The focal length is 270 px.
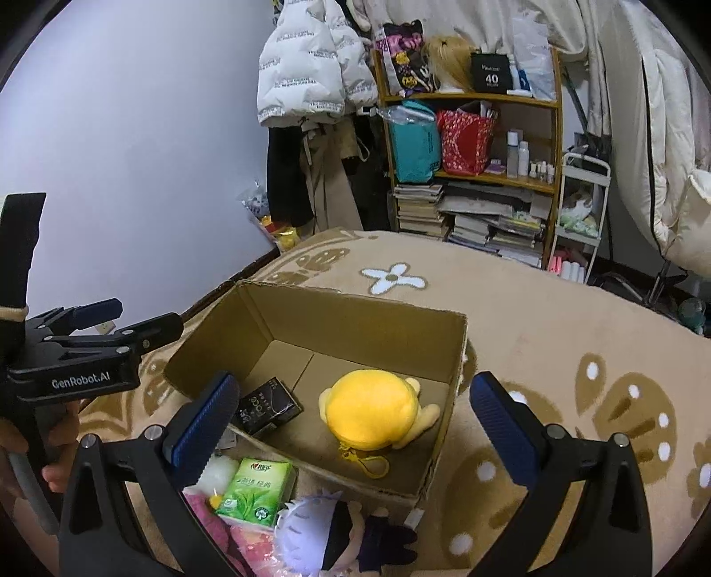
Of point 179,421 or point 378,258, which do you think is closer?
point 179,421

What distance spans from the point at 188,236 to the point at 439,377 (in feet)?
3.86

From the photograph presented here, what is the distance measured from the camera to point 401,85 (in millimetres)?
813

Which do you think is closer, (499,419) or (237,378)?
(499,419)

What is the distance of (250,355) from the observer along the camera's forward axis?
328 millimetres

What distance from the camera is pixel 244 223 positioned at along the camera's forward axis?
48.68 inches

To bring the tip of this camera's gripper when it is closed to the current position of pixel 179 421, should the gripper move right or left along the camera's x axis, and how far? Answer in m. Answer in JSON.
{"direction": "left", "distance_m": 0.056}

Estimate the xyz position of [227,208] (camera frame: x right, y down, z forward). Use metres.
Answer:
(-0.595, -0.402, 1.142)

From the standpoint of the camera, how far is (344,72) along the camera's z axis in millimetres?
714

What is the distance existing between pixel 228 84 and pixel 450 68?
971 millimetres

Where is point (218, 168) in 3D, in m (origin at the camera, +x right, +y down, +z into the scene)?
(-0.615, -0.569, 1.037)

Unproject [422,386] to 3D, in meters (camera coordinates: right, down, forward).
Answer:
(0.073, 0.099, 0.278)

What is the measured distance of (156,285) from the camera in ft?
3.17

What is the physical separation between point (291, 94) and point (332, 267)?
62.4 centimetres

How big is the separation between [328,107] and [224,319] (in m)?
0.78

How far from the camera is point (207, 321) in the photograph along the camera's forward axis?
0.26 meters

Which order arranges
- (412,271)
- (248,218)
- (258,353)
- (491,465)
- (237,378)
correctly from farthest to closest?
(248,218) > (412,271) > (258,353) > (237,378) > (491,465)

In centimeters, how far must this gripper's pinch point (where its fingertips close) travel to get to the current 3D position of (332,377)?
19.1

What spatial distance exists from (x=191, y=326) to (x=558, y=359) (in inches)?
23.69

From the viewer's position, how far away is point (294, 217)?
1.15 m

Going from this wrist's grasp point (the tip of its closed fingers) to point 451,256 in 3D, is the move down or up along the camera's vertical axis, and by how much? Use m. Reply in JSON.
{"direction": "up", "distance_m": 0.108}

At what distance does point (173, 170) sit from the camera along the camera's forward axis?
880 millimetres

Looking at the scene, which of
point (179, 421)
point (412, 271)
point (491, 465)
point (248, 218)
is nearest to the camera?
point (179, 421)

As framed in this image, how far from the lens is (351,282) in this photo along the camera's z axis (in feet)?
1.50

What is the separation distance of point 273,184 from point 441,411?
1.08 metres

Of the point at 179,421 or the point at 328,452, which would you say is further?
the point at 328,452

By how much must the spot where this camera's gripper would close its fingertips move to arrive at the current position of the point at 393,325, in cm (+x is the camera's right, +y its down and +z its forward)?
(3.4, -0.9, 11.5)
